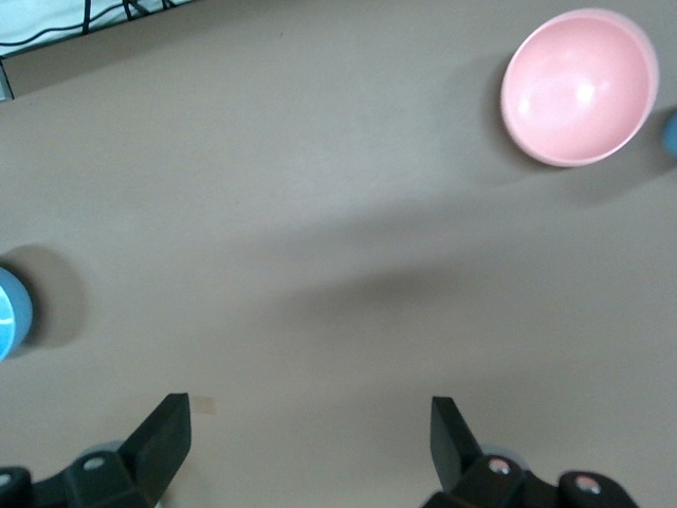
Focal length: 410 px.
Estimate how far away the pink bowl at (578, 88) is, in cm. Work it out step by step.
True span ≈ 13.5 cm
Opposite edges: (529, 36), (631, 138)
Span in the image = sqrt((631 - 529)^2 + (138 - 36)^2) = 144 px
Distance from the camera = focal length * true span / span in the image = 410 * 13.5 / 144 = 38.4 cm
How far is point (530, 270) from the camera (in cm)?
45.8
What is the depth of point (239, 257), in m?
0.48
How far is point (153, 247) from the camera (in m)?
0.49
